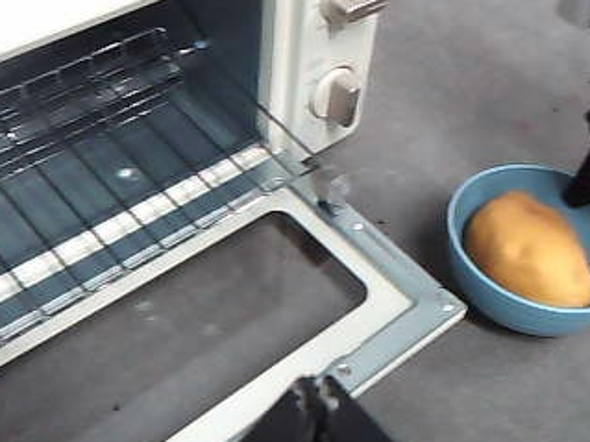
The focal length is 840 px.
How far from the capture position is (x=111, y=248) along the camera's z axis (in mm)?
501

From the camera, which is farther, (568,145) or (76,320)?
(568,145)

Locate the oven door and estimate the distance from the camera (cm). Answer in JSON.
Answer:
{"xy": [156, 380], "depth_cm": 48.9}

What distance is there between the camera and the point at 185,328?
0.514 metres

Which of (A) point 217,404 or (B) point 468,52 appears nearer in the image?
(A) point 217,404

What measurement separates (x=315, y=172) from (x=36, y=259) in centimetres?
20.1

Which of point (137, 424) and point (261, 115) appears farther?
point (261, 115)

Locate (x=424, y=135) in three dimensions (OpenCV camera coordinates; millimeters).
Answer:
(99, -65, 643)

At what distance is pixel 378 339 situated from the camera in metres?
0.472

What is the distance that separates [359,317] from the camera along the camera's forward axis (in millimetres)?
486

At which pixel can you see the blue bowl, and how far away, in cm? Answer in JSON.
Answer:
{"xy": [544, 324], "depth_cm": 48.8}

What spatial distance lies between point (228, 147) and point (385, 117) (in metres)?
0.153

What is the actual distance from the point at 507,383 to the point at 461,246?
0.089 metres

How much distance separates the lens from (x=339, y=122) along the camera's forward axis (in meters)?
0.552

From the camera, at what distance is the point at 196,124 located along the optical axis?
585 mm

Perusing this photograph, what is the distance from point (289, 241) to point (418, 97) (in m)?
0.187

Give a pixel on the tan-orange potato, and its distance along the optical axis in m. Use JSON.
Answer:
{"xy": [533, 250], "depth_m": 0.492}

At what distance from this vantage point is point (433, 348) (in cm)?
51.6

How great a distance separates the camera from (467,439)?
47.6cm

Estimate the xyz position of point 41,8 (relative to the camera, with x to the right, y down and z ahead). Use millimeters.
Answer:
(-109, -92, 368)
